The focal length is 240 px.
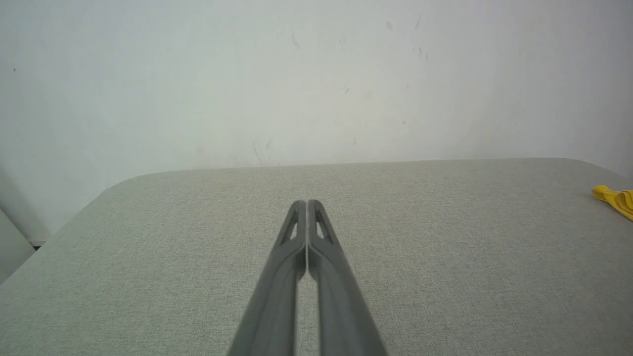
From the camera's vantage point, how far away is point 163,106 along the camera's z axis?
58.3cm

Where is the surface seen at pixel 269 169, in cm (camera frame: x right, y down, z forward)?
(-9.1, -0.2, 49.0)

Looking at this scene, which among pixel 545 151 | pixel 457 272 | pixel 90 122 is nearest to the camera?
pixel 457 272

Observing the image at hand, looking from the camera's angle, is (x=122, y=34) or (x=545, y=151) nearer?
(x=122, y=34)

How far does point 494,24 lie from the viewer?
0.529 meters

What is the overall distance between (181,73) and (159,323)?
0.516m

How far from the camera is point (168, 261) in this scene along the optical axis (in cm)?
28.2

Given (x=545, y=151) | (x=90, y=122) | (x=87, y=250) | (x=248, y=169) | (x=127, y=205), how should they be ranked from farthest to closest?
(x=545, y=151), (x=90, y=122), (x=248, y=169), (x=127, y=205), (x=87, y=250)

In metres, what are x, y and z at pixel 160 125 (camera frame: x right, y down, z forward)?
(-0.388, -0.114, 0.606)

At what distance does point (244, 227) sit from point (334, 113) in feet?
1.274

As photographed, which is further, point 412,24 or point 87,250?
point 412,24

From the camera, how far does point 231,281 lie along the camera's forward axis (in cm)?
25.4

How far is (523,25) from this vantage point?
0.532 m

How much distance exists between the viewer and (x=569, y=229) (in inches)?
12.09

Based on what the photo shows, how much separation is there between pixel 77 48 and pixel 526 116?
110.8 centimetres

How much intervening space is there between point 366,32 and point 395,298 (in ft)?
1.700

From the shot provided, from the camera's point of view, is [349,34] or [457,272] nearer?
[457,272]

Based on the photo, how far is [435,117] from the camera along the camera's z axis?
0.632 meters

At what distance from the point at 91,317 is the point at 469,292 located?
1.229 feet

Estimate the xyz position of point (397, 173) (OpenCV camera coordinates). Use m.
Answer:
(0.153, 0.005, 0.454)

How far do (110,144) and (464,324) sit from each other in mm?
812

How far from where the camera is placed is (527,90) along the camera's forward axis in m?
0.605

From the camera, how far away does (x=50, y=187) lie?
673 millimetres
